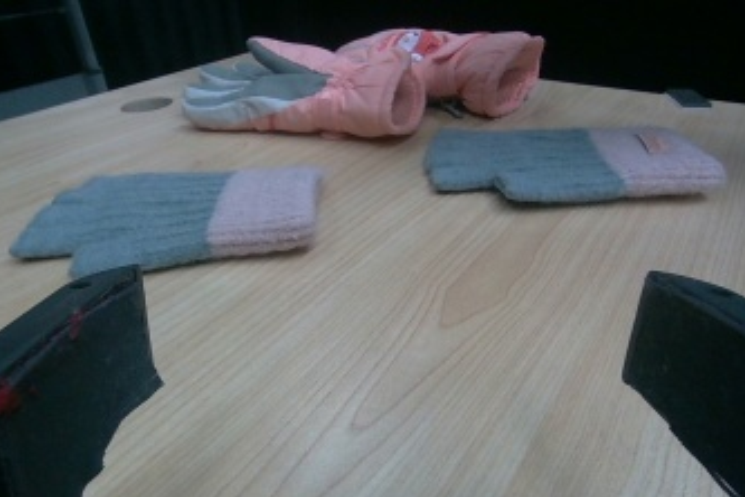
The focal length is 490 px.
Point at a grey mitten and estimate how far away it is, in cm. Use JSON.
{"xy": [155, 220], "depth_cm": 25.5}
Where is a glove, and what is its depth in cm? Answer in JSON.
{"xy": [312, 90], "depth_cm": 35.9}
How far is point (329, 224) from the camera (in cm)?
26.2
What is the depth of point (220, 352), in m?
0.19
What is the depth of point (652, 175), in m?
0.26
